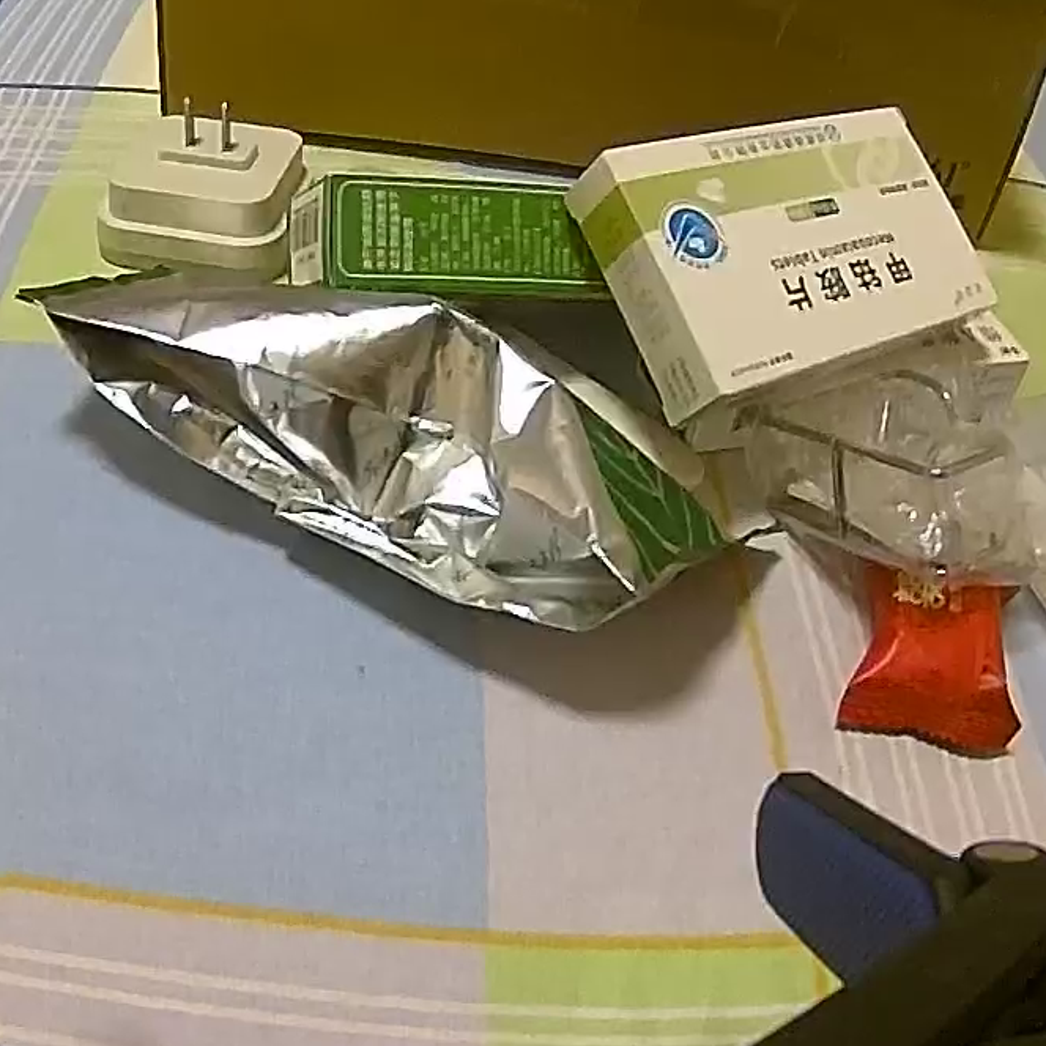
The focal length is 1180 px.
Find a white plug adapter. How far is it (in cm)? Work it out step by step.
Location: (202, 196)
Endpoints: (108, 182), (291, 207)
Span in pixels = sqrt((291 - 108)^2 + (207 - 182)^2) = 185 px
Actual span ≈ 5.9 cm
Depth = focal length * actual span / span in pixels = 1180 * 5.9 / 185 = 37.6 cm
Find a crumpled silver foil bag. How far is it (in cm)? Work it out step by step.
Location: (388, 454)
Endpoints: (316, 535), (436, 301)
Span in pixels = sqrt((436 - 316)^2 + (535 - 301)^2) = 263 px
Actual span ≈ 6.4 cm
Depth = focal length * actual span / span in pixels = 1180 * 6.4 / 263 = 28.7 cm
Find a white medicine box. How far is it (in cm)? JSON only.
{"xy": [791, 262], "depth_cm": 29.6}
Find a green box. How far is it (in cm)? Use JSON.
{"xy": [454, 229], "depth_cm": 30.7}
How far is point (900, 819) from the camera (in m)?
0.25
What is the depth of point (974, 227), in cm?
42.7
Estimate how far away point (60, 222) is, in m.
0.39
